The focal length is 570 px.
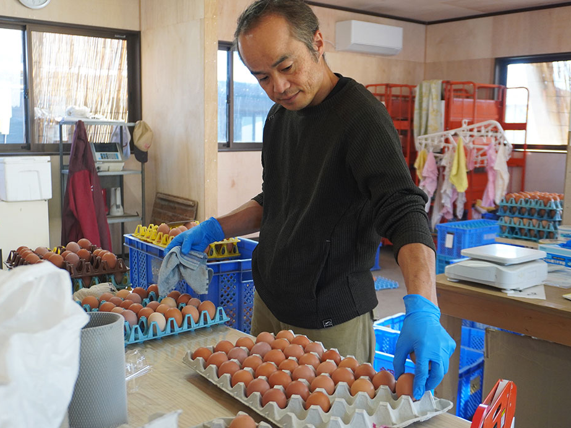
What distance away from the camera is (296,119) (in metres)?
1.77

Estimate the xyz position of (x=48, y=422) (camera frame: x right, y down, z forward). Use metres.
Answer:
(-0.31, 0.27, 0.74)

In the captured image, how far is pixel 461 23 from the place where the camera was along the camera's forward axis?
774cm

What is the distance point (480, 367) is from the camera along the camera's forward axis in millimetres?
2891

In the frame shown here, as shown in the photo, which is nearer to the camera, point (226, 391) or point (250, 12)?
point (226, 391)

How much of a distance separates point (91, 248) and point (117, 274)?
37 centimetres

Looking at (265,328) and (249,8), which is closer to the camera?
(249,8)

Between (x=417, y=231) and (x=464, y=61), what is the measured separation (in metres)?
7.04

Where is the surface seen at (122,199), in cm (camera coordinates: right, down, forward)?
(-170, -15, 592)

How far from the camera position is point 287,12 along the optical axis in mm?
1495

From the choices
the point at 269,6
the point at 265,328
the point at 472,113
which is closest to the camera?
the point at 269,6

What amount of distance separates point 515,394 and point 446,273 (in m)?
1.49

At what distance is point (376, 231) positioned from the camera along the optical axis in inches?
61.9

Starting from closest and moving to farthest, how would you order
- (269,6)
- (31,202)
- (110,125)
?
(269,6) → (31,202) → (110,125)

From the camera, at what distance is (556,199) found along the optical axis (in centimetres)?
427

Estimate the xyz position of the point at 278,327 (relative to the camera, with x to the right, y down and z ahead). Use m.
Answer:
(-0.02, 0.36, 1.80)

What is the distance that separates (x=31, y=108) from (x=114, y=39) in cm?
114

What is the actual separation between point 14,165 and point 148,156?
5.26 ft

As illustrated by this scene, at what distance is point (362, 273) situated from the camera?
167cm

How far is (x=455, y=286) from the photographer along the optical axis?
2.49 m

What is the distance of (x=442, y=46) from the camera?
314 inches

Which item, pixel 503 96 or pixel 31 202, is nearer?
pixel 31 202

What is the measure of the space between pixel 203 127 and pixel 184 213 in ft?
2.71
